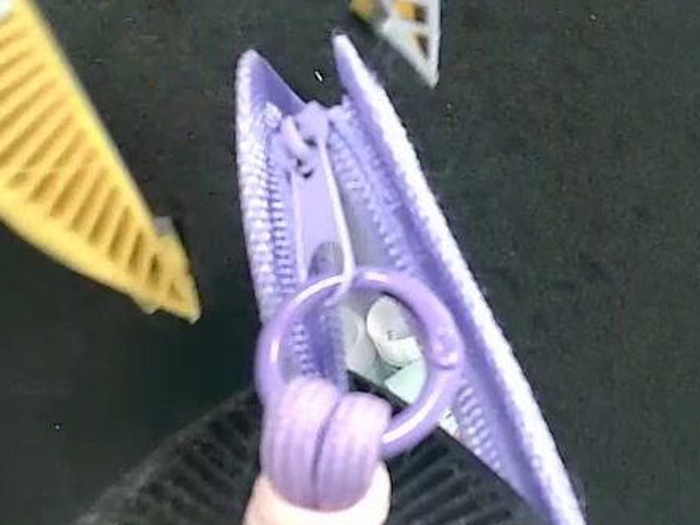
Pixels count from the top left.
From the point at x=605, y=129, how far is the point at x=533, y=94? (in m) No need to be exact.

0.04 meters

What's the camera depth reading for the point at x=605, y=129? (in m) No need to be exact.

0.35 meters

Camera distance of the point at x=533, y=94? (in m) No need to be exact.

0.34 meters

Looking at this photo, would you say the point at x=123, y=198 is nearer to the camera than the point at x=3, y=462?

Yes

